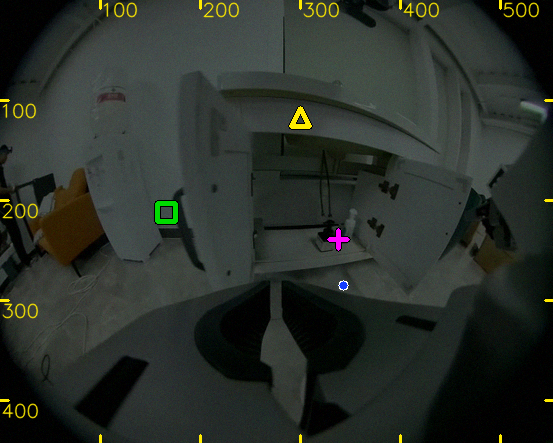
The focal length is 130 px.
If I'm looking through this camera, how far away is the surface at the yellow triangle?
Around 27.4cm.
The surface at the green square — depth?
Around 82.5cm.
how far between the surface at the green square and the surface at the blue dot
Around 129.0cm.
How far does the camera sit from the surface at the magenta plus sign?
Around 62.6cm.
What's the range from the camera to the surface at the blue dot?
Around 61.9cm.
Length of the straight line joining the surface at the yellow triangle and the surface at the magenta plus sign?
Around 56.7cm.
